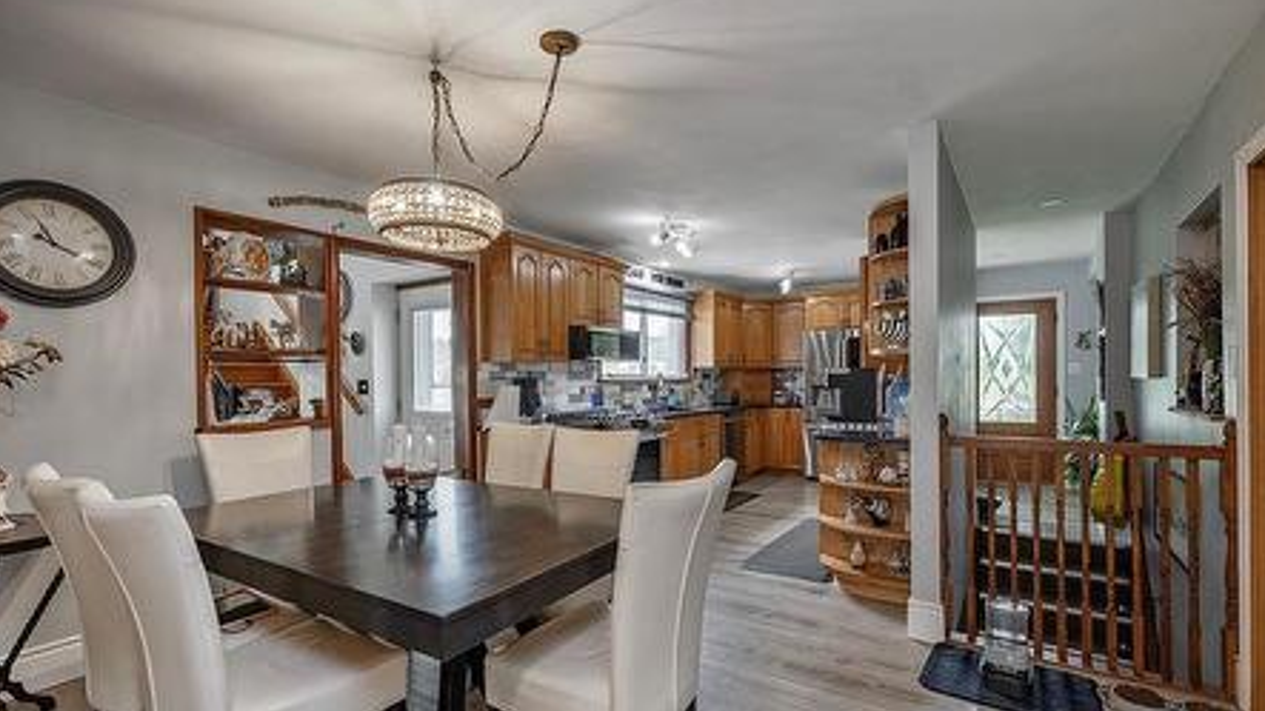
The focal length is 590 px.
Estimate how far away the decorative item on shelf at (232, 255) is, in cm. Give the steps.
Edges: (204, 253), (270, 253)
True size ~ 34.8 cm
Apparent size = 270 - 204 = 66 px
Depth = focal length * true size / apparent size = 590 * 34.8 / 66 = 311.1 cm
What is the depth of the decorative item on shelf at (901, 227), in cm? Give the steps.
Edges: (900, 212), (900, 249)
True size ~ 22.9 cm
Apparent size = 249 - 212 = 37 px
Depth = focal length * true size / apparent size = 590 * 22.9 / 37 = 365.2 cm
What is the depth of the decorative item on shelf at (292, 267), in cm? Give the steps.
Edges: (290, 240), (290, 287)
True size ~ 25.8 cm
Apparent size = 287 - 240 = 47 px
Depth = focal length * true size / apparent size = 590 * 25.8 / 47 = 323.9 cm
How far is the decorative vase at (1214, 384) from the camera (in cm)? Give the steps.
Edges: (1213, 359), (1213, 416)
True size ~ 24.9 cm
Apparent size = 416 - 359 = 57 px
Depth = focal length * true size / apparent size = 590 * 24.9 / 57 = 257.7 cm
